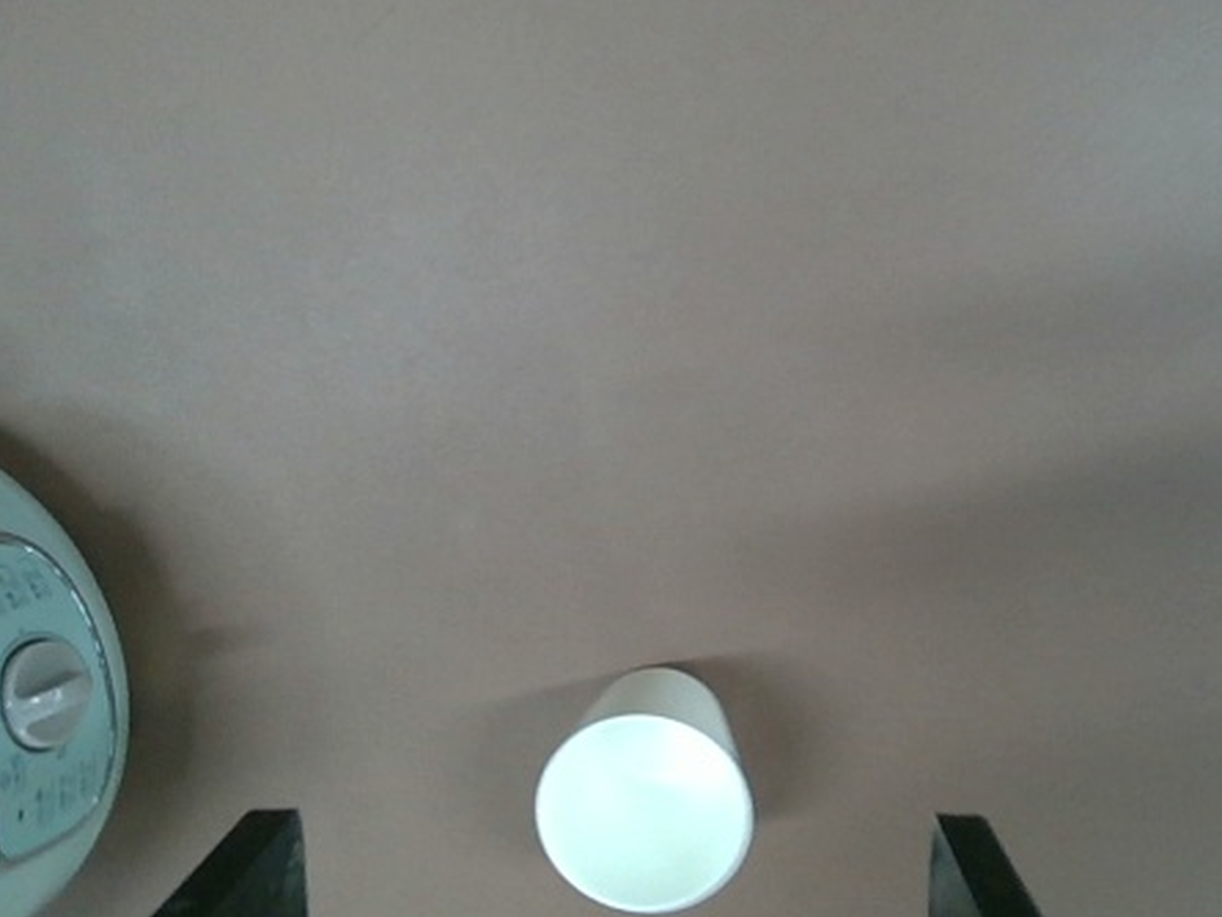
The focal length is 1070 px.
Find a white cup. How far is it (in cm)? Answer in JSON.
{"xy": [641, 800], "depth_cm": 38.5}
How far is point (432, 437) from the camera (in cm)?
45.2
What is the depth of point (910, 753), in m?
0.463
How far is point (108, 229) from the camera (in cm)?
44.4
